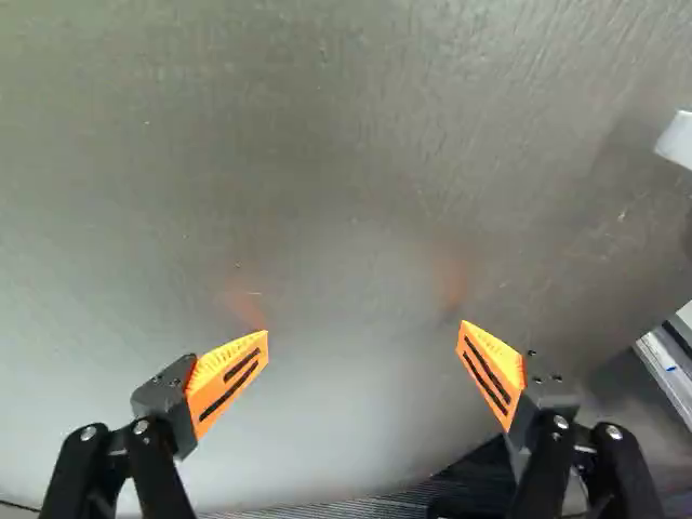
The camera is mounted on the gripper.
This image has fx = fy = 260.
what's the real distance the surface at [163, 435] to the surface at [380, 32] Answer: approx 15.5 centimetres
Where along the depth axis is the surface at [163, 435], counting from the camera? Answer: Roughly 9.6 centimetres from the viewpoint.
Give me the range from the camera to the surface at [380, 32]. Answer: 7.3 centimetres, roughly.
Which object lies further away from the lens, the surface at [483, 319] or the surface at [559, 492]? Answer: I'd go with the surface at [483, 319].
